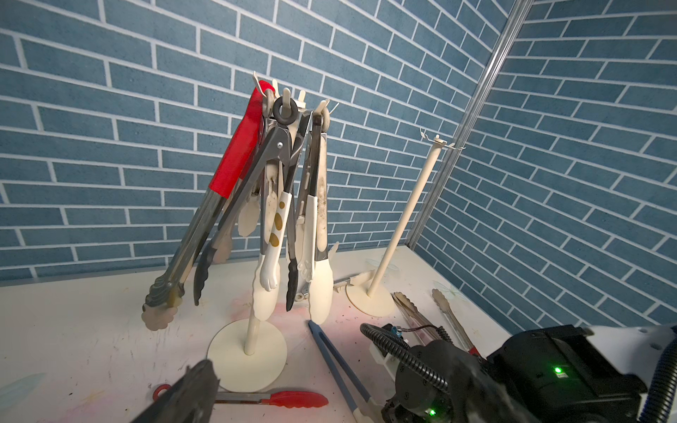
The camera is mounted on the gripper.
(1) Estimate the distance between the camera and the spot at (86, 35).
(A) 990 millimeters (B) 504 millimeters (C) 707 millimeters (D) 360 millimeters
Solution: (D) 360 millimeters
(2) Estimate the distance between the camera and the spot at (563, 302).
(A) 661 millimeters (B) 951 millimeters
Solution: (A) 661 millimeters
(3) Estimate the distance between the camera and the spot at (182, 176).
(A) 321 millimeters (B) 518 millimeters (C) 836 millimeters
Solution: (B) 518 millimeters
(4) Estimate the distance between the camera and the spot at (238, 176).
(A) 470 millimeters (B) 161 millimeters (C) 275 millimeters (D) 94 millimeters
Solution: (C) 275 millimeters
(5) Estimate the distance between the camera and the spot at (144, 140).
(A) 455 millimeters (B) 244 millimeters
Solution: (A) 455 millimeters
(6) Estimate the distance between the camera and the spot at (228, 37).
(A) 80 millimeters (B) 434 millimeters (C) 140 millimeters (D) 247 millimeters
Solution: (B) 434 millimeters
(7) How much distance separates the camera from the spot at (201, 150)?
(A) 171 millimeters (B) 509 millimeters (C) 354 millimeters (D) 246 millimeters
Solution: (B) 509 millimeters
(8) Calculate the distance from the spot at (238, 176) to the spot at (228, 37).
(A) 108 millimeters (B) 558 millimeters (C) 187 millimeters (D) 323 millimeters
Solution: (D) 323 millimeters
